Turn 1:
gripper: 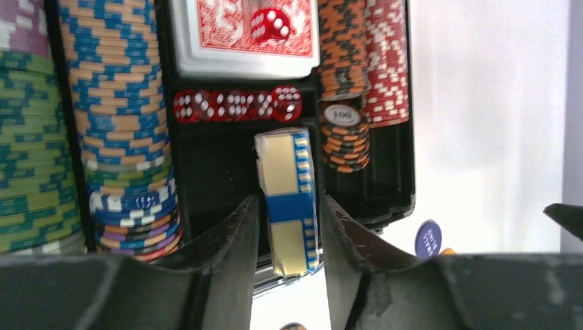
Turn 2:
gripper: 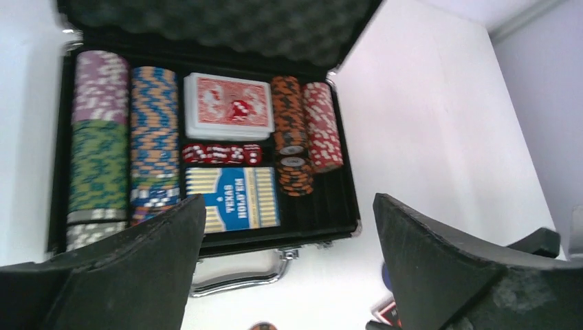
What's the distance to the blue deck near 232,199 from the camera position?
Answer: 29.7 centimeters
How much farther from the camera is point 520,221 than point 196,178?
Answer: 27.1 centimeters
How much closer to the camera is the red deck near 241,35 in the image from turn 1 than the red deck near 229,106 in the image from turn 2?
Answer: 14.9 centimeters
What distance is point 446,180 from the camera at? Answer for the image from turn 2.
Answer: 49.6 centimeters
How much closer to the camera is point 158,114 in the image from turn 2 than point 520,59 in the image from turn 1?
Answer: 17.7 centimeters
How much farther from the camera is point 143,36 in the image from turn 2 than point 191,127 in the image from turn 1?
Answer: 12.6 centimeters
